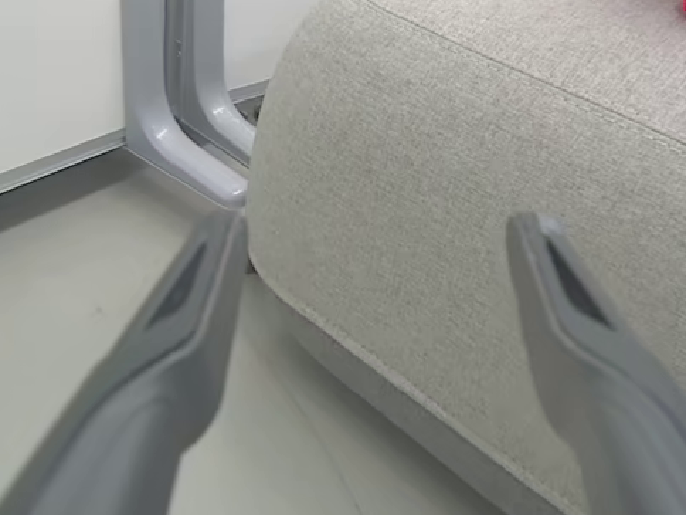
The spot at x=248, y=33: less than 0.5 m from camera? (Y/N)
N
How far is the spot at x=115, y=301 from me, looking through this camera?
0.648 m
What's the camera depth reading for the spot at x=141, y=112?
0.710 m
